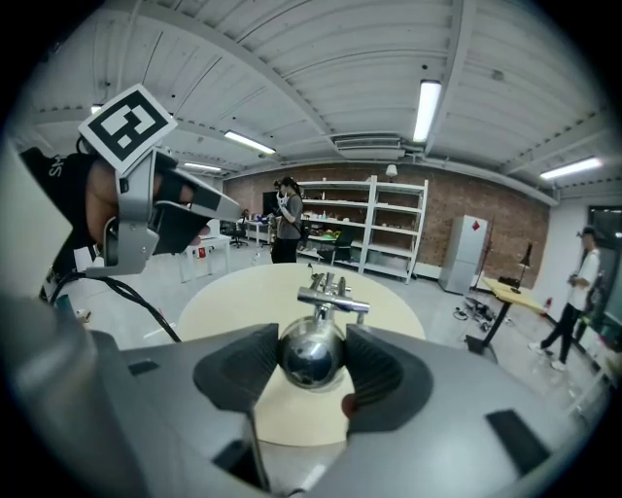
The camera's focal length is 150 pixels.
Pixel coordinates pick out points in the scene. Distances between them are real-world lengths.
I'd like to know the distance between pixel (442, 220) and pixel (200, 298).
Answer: 12.5 feet
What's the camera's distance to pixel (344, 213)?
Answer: 10.8 feet
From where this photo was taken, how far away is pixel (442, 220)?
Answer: 7.9 feet
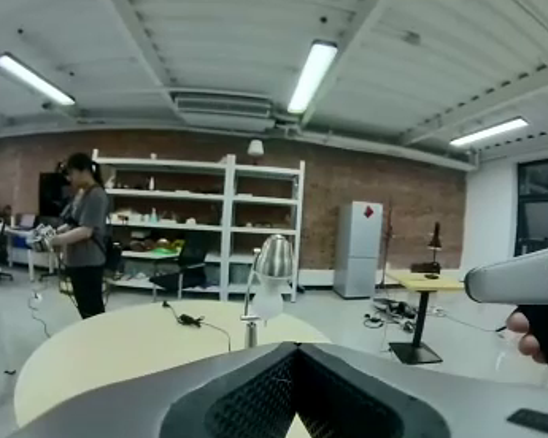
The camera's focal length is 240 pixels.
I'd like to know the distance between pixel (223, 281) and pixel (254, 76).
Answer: 8.3 feet
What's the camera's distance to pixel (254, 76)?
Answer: 8.6 feet
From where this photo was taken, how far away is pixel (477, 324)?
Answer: 7.2 feet
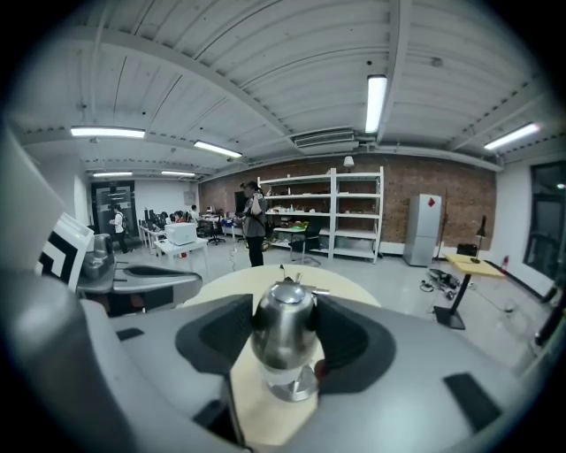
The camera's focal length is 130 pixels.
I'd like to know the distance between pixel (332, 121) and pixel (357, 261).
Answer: 9.3 feet
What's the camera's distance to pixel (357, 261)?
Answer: 8.3 feet
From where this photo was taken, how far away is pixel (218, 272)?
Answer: 7.4 feet
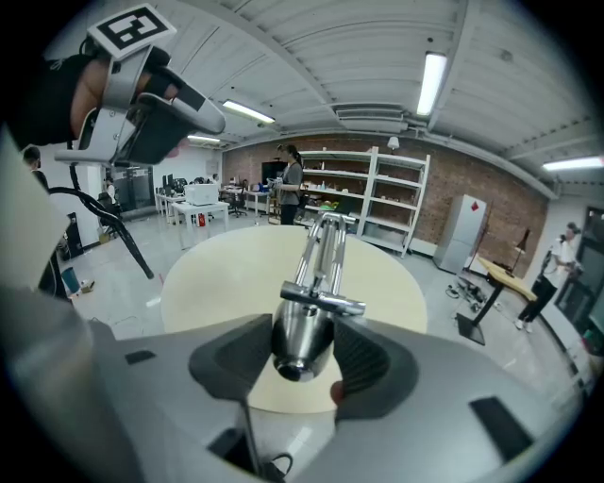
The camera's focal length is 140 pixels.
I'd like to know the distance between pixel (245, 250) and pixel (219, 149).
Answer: 21.4 feet
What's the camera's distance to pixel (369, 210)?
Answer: 9.5 feet
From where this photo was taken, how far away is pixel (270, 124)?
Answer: 10.0 feet
